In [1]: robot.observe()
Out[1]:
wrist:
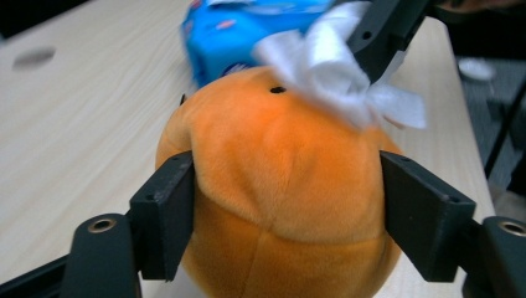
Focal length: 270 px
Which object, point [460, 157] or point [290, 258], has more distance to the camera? Point [460, 157].
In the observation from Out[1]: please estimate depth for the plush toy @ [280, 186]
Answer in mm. About 73 mm.
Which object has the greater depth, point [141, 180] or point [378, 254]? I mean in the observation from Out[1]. Point [141, 180].
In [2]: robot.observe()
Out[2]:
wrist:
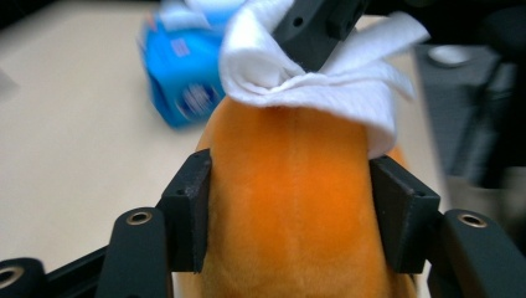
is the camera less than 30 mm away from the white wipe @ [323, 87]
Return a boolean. False
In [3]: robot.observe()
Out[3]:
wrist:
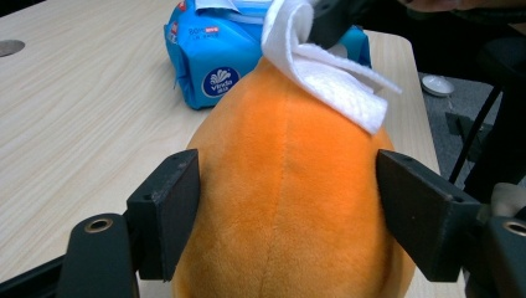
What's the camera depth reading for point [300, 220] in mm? About 75 mm.
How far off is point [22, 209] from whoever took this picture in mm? About 190 mm.
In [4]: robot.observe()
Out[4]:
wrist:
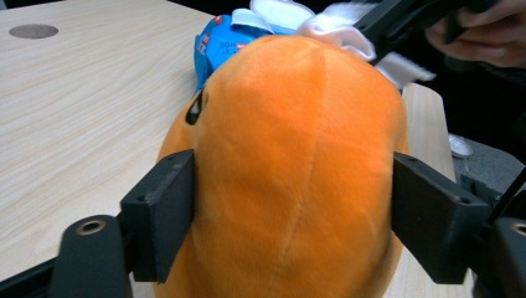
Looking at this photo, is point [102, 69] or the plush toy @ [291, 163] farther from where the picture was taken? Point [102, 69].
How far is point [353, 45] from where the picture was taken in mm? About 117 mm.
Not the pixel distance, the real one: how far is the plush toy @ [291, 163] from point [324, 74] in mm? About 27 mm.
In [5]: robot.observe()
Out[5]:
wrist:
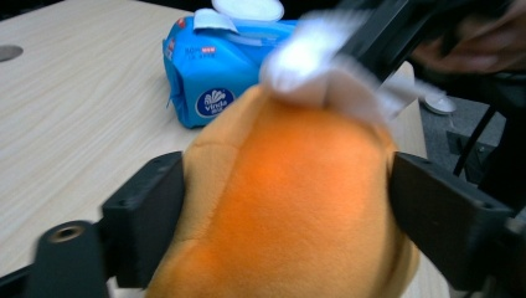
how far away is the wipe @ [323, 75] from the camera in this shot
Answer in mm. About 83 mm.
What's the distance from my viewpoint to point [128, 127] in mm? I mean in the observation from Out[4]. About 238 mm.
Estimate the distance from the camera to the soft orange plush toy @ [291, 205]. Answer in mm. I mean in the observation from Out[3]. About 77 mm.
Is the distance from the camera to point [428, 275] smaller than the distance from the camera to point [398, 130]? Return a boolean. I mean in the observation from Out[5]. True
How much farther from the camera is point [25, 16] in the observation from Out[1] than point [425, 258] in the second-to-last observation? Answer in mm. 1274 mm.
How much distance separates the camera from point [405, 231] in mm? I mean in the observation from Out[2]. About 71 mm.
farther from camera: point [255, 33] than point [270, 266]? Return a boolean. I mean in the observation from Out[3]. True
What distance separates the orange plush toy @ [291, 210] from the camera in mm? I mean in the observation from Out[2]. About 75 mm.
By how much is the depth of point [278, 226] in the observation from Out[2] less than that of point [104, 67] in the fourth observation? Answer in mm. 228 mm.
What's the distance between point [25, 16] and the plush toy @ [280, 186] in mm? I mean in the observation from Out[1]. About 1870 mm.
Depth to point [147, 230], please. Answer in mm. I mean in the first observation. About 64 mm.
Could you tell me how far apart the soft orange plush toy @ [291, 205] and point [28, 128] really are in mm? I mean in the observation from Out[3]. About 281 mm.
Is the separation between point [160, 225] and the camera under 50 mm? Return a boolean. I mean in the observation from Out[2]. False
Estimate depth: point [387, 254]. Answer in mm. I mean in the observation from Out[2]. About 78 mm.
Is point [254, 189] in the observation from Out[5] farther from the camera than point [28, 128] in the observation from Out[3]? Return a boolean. False
